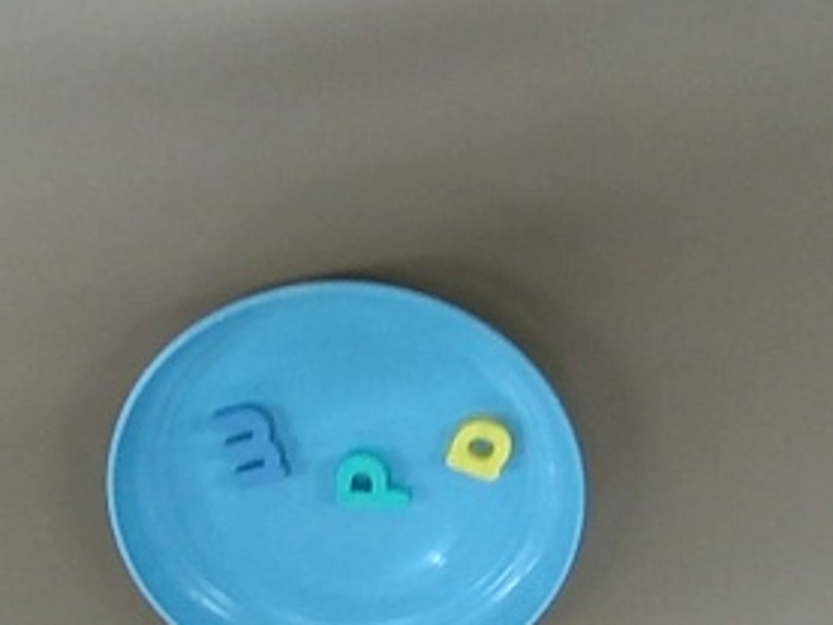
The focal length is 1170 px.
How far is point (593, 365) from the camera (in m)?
0.48
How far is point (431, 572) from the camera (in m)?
0.51
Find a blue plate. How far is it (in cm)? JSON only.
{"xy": [350, 476], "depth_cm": 49.2}
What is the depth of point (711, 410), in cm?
48.8
